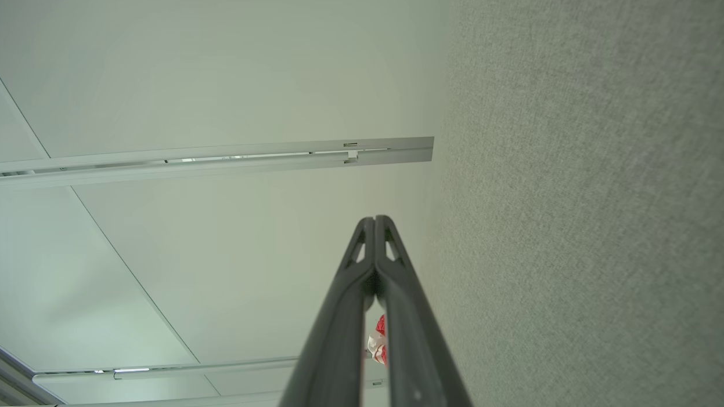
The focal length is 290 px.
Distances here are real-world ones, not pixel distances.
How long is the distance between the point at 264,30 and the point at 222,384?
4.678ft

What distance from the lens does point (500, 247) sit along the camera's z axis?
23.7 centimetres

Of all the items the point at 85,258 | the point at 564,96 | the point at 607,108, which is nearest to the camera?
the point at 607,108

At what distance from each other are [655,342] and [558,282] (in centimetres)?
5.7

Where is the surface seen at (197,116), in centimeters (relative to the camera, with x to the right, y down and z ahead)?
(-39.2, -20.8, 67.7)

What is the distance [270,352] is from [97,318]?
638 millimetres

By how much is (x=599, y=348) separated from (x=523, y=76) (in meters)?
0.176

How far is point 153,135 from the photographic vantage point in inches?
27.19

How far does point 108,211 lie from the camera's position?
2.500 ft

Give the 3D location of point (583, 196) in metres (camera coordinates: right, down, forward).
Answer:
(0.122, -0.004, 0.155)

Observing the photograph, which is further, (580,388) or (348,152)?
(348,152)

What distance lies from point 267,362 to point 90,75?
3.854 ft

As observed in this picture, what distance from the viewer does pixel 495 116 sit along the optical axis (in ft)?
0.782

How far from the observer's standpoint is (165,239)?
0.832 m

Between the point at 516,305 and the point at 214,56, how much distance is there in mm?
707

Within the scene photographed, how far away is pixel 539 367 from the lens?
198 mm

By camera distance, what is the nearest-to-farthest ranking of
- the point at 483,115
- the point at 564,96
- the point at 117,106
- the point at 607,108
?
the point at 607,108, the point at 564,96, the point at 483,115, the point at 117,106

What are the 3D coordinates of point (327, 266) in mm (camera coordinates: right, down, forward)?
(-117, 216, 965)

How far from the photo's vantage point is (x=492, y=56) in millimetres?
241

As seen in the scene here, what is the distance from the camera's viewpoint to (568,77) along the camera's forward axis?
15.9cm

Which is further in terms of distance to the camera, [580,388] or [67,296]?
[67,296]

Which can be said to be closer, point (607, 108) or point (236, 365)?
point (607, 108)

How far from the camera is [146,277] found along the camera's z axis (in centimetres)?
90.6
